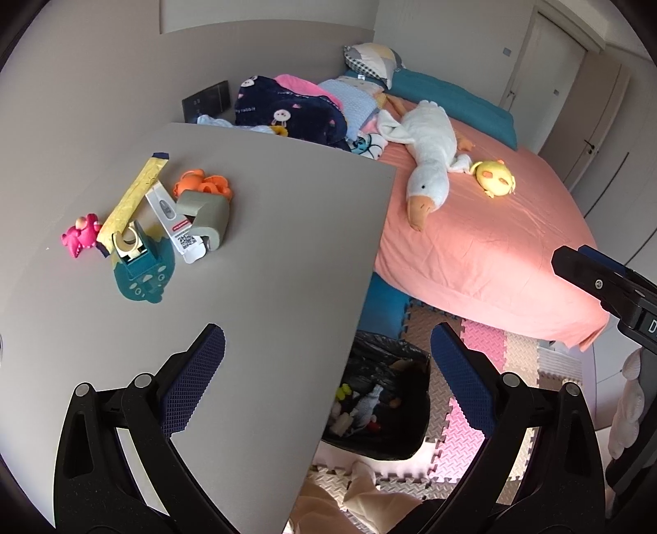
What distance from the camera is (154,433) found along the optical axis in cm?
4.2

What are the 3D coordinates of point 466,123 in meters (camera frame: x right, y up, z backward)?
(1.011, 1.024, -1.471)

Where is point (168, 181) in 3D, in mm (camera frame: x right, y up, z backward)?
(-236, 118, -305)

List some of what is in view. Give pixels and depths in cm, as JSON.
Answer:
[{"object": "tabletop", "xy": [267, 247], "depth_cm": 25.9}]

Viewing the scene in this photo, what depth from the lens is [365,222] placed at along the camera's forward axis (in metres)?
0.299

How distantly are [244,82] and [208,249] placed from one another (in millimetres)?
557

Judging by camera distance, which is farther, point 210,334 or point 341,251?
point 341,251

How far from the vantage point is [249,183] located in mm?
316

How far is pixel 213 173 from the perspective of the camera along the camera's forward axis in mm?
323

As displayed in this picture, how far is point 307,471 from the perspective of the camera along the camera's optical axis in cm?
14.3

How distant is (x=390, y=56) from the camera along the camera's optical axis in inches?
54.75

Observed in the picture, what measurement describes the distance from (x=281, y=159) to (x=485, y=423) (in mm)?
384

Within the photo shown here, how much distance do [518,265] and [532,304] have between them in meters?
0.249

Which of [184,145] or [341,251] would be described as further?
[184,145]

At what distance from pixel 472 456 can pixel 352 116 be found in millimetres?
1432

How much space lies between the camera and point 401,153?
0.957 m

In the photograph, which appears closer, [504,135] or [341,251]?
[341,251]

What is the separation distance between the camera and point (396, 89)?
144.9 cm
